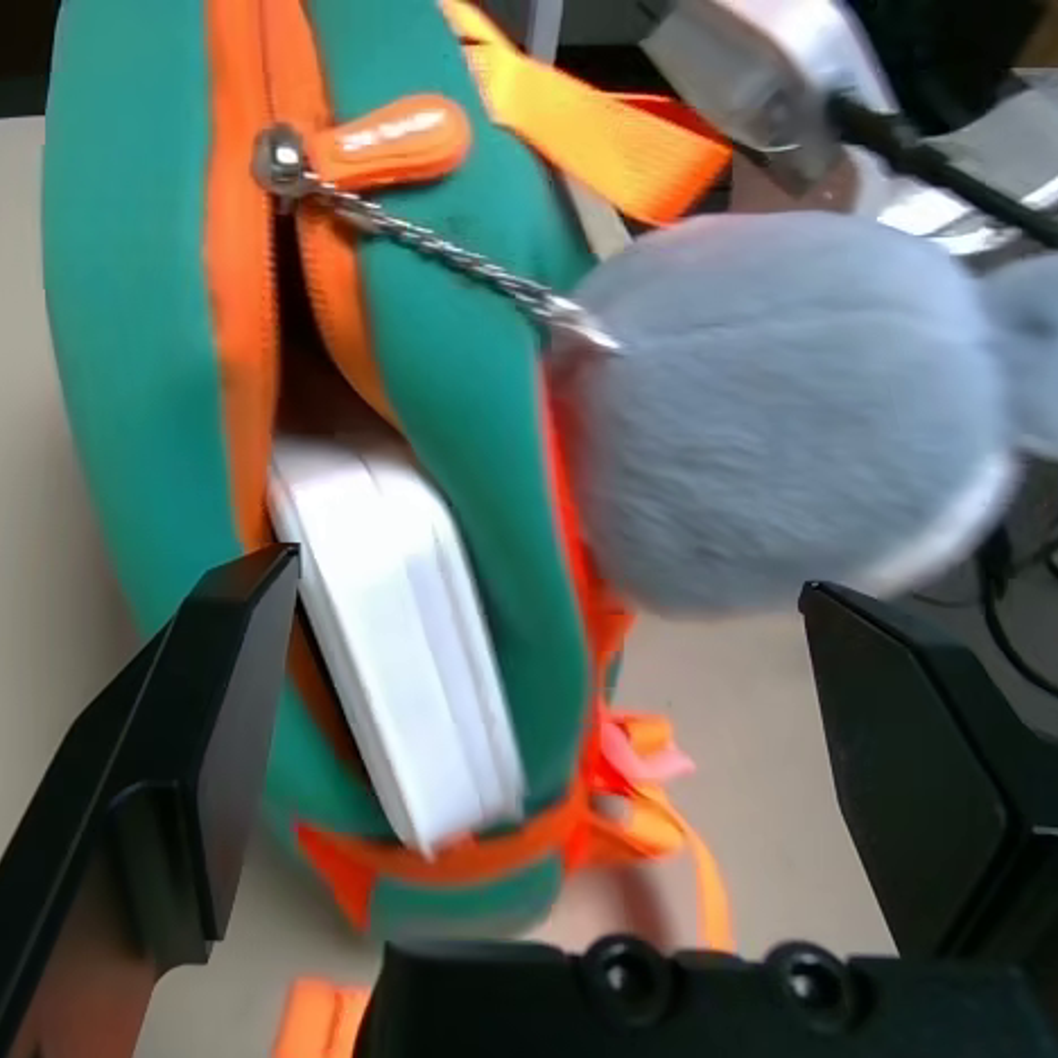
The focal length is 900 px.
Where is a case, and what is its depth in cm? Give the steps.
Pixel: (399, 634)
Edges: (324, 657), (479, 601)
Size in the image = √((479 − 324)² + (657 − 601)²) = 165 px
Actual size ≈ 2.9 cm
Depth = focal length × actual size / size in the image = 900 × 2.9 / 165 = 15.8 cm
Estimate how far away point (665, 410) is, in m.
0.153
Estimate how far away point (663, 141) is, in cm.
17.6
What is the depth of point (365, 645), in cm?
15.4
